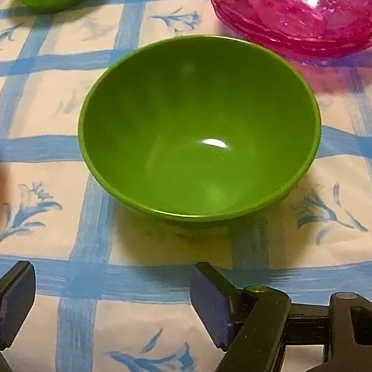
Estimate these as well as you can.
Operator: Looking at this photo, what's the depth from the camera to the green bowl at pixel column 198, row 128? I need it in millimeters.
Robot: It's 315 millimeters away.
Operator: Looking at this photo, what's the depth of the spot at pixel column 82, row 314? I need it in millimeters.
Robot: It's 257 millimeters away.
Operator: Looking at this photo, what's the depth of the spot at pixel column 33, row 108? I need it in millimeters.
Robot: It's 367 millimeters away.
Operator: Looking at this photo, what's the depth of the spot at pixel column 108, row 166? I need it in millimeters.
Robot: It's 257 millimeters away.
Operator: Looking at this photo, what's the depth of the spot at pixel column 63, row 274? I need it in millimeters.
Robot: It's 273 millimeters away.
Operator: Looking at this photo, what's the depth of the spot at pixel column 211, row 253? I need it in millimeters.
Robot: It's 278 millimeters away.
